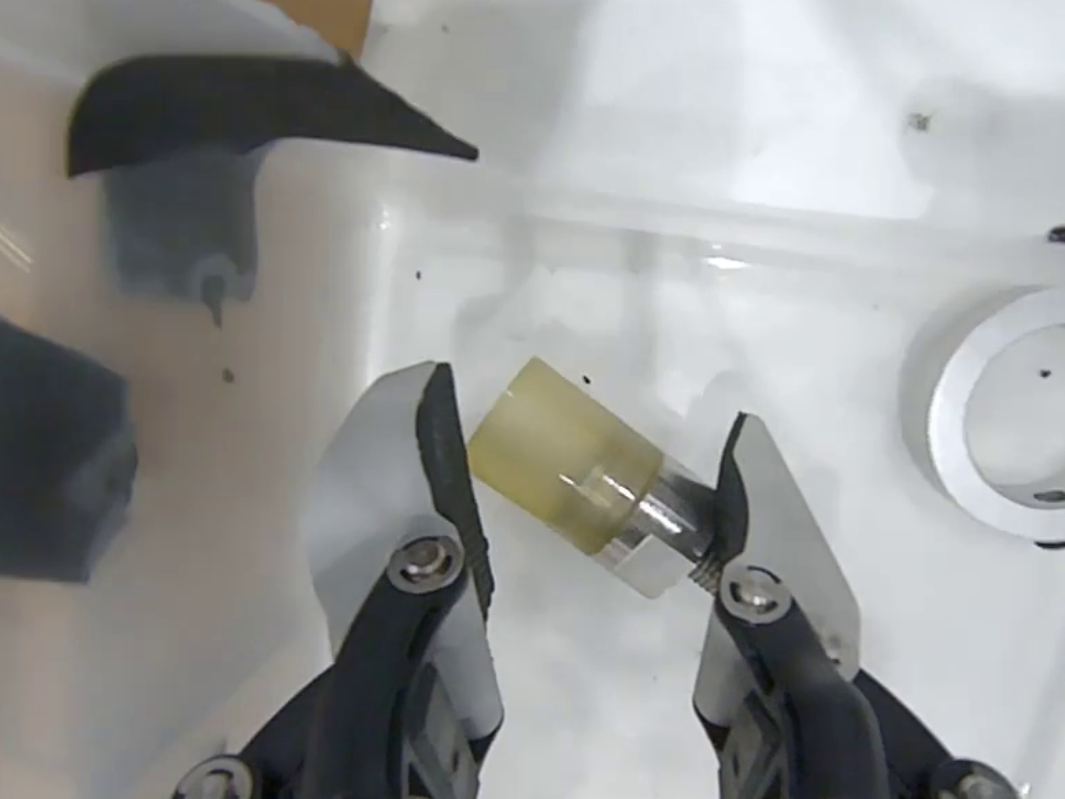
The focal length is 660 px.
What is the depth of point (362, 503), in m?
0.094
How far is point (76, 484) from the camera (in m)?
0.087
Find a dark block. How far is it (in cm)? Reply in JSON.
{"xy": [2, 439], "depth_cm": 7.5}
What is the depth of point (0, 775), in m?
0.081
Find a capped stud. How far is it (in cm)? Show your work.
Pixel: (583, 492)
Edge pixels: (570, 541), (644, 436)
Size in the image = sqrt((644 - 570)**2 + (541 - 436)**2) = 128 px
Real size ~ 2.4 cm
Distance from the camera = focal length * real size / size in the image = 660 * 2.4 / 128 = 12.4 cm
